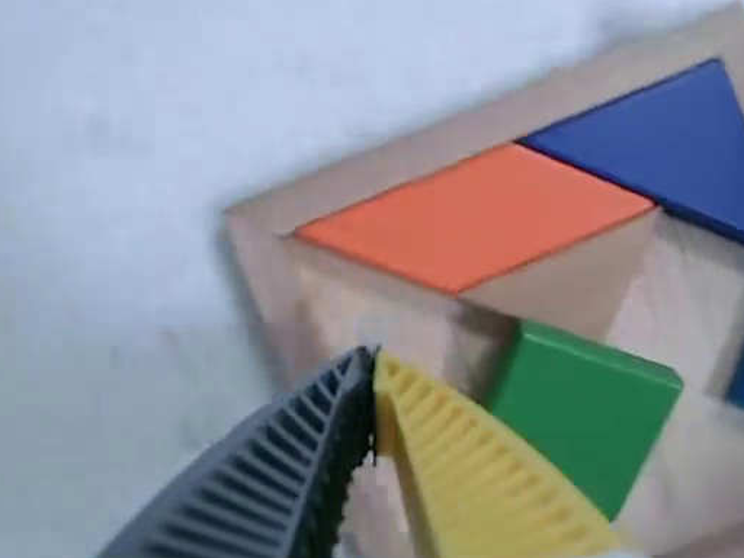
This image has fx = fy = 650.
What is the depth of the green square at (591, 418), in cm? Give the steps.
Physical span: about 3.6 cm
Edge pixels: (494, 368), (650, 449)
Span in pixels = sqrt((650 - 494)^2 + (449 - 368)^2) = 176 px
Depth = focal length * physical span / span in pixels = 650 * 3.6 / 176 = 13.3 cm
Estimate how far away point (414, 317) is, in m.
0.145
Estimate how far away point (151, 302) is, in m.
0.147
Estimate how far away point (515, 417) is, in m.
0.136
